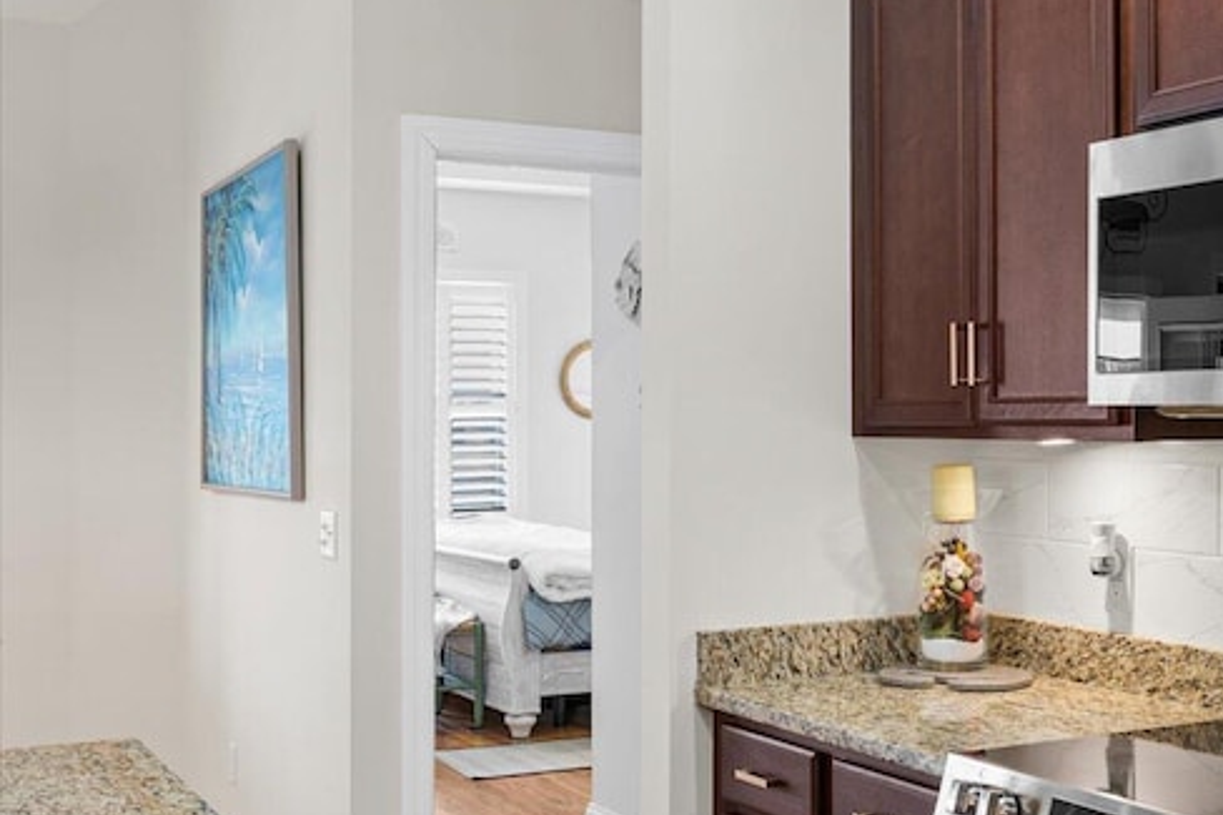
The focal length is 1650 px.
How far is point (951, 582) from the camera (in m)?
3.100
